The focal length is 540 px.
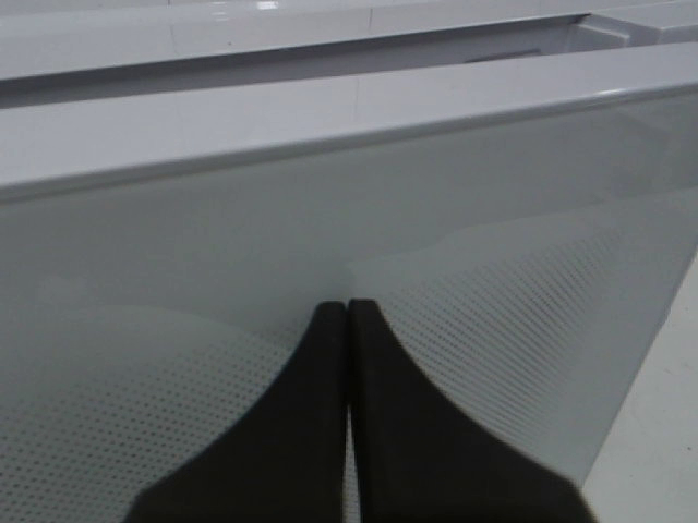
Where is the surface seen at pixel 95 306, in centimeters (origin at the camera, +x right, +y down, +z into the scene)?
(-4.7, 1.3, 10.1)

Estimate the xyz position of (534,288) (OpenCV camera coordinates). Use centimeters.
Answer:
(5.2, 1.4, 15.0)

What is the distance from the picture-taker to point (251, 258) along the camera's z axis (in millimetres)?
108

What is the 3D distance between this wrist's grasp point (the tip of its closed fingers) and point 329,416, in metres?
0.046

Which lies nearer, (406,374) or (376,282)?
(406,374)

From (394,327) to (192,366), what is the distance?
1.94 inches

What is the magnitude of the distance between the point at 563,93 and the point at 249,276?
8.0 cm

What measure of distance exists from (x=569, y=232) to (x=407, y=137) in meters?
0.063

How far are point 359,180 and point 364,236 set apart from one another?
0.046 feet

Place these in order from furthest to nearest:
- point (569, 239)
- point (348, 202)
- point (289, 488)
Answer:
point (569, 239) > point (348, 202) > point (289, 488)

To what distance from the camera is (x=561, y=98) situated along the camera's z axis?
120 millimetres

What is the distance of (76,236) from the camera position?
9.3 centimetres

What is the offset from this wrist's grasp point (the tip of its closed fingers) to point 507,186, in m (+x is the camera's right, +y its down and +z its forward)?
(0.038, -0.044, 0.006)

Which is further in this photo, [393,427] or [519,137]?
[519,137]

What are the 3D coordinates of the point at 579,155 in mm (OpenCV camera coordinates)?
(56, -20, 131)

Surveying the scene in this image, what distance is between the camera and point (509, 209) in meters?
0.131

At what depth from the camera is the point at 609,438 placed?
13.59 inches

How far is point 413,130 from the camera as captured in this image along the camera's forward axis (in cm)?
10.8

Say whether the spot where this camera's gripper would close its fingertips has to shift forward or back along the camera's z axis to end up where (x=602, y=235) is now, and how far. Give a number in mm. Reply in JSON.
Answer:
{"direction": "forward", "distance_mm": 30}

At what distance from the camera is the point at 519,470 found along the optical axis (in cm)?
6.1

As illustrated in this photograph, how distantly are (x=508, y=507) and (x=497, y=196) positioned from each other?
0.085m

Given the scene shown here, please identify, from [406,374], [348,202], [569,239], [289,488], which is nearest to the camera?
[289,488]

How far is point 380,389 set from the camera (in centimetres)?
8.3

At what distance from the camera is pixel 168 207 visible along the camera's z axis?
96mm

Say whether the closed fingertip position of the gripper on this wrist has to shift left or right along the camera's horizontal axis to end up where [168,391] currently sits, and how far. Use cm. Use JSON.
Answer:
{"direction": "left", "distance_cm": 3.8}

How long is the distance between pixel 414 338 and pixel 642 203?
2.93 inches

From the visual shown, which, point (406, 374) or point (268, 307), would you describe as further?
point (268, 307)
